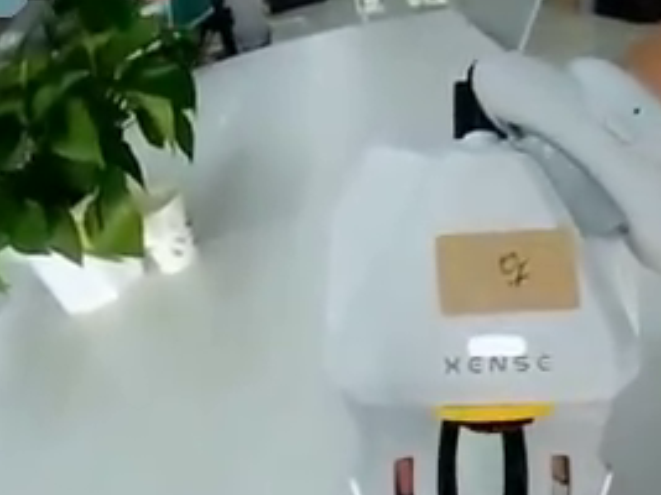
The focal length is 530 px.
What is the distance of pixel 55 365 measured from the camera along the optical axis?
506 mm

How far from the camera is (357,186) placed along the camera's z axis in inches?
4.85

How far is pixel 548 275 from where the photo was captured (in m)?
0.089

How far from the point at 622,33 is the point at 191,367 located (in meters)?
4.301

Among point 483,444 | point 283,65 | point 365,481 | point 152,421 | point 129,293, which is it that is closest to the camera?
point 365,481

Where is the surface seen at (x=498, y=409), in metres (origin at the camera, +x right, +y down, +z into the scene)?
(0.032, 0.031, 0.093)

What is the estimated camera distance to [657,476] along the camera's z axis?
23.9 cm

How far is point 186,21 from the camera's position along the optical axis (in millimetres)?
1472

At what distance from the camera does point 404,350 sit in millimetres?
96

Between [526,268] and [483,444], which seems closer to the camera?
[526,268]

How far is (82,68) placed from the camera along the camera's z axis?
44.8 cm

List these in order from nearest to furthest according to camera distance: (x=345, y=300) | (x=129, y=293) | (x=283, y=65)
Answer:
(x=345, y=300) → (x=129, y=293) → (x=283, y=65)

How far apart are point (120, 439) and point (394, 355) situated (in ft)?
1.221

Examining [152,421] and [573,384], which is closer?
[573,384]

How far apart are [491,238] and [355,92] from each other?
878 millimetres

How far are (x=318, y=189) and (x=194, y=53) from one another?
8.83 inches

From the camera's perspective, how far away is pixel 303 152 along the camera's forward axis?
74.2 cm

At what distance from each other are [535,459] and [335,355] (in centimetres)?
8.1

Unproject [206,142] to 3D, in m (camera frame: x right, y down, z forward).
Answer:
(-0.225, -0.192, 0.908)

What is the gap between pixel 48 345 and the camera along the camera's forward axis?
1.780ft

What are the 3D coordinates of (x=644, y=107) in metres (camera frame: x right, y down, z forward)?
(0.058, -0.031, 0.087)

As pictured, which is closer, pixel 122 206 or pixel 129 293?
pixel 122 206

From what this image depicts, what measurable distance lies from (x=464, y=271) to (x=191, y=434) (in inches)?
13.18
